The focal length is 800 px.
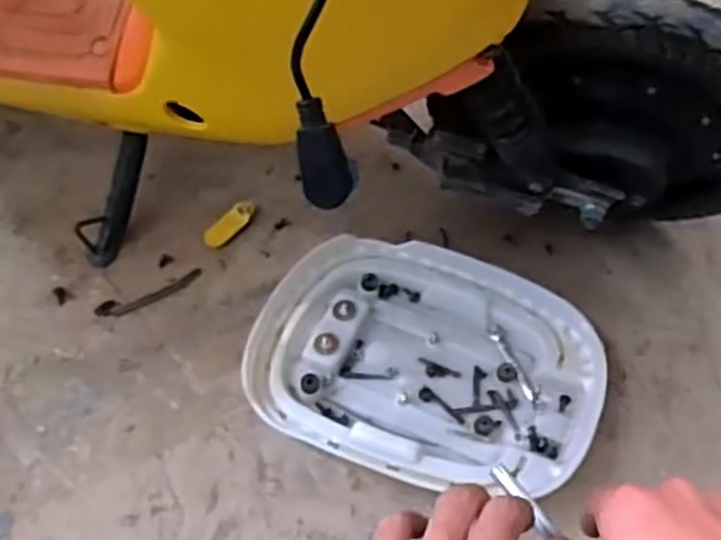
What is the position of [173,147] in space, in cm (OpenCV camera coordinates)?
(-23.3, -15.3, 103.2)

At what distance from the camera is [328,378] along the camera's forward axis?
2.730 ft

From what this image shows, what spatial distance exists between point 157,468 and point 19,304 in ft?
0.860

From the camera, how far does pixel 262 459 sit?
0.801 meters

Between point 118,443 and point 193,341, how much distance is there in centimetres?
13.0

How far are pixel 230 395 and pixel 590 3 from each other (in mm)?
513

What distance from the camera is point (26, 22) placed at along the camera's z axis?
82.2 centimetres

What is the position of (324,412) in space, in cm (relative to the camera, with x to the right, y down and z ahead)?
(-3.6, 14.6, 82.0)

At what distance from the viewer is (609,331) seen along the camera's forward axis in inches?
34.11

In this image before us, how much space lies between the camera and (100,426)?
32.31 inches

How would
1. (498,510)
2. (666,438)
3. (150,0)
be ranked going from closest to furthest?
1. (498,510)
2. (150,0)
3. (666,438)

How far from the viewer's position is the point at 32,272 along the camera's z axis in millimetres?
934

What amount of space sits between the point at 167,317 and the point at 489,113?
44.8 centimetres

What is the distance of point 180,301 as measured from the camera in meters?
0.915

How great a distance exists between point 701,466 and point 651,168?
1.002 feet

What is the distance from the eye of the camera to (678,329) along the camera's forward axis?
2.829 ft

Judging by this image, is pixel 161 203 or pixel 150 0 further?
pixel 161 203

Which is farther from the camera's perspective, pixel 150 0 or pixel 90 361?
pixel 90 361

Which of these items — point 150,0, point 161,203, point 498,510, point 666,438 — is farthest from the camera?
point 161,203

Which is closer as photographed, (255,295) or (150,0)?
(150,0)

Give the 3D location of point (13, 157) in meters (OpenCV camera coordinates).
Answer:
(-0.429, -0.139, 1.041)

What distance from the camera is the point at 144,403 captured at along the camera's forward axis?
0.834 m

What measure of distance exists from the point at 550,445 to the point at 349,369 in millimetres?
223
